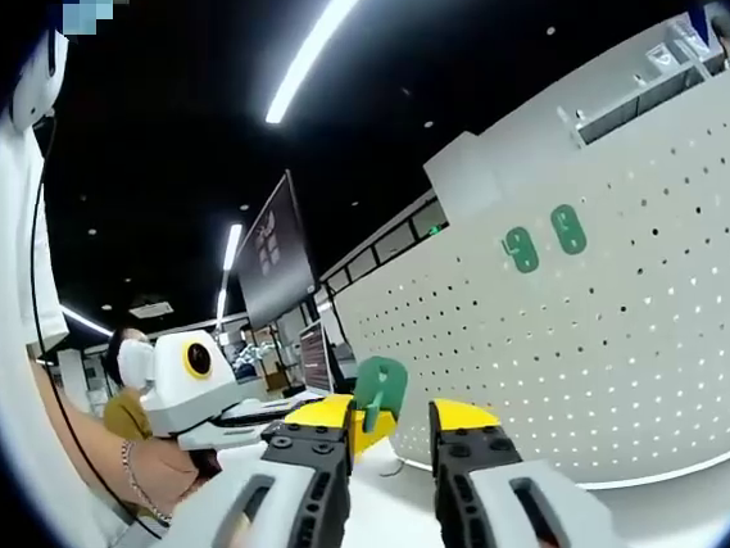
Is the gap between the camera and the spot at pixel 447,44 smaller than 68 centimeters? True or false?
false
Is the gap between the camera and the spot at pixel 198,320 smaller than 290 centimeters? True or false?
false
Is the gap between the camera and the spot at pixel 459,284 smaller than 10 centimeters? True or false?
false
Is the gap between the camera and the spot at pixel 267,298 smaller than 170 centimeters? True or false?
true
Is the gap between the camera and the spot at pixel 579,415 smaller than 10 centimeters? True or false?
false
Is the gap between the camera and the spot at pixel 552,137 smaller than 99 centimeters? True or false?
false
